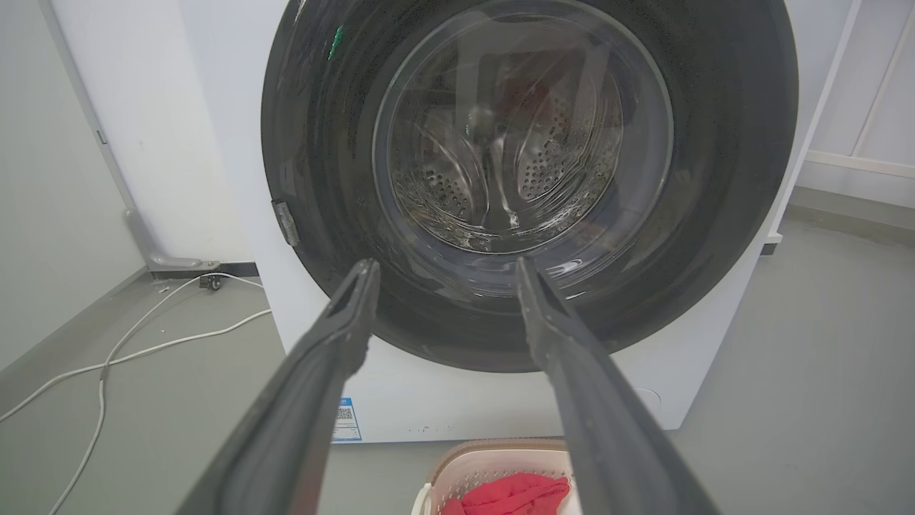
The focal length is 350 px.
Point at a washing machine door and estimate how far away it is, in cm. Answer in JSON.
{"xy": [715, 178], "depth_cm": 33.4}
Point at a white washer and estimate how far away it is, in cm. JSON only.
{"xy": [236, 143], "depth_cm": 34.3}
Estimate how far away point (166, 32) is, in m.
0.775
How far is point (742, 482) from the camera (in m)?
0.522
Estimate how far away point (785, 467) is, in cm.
53.5
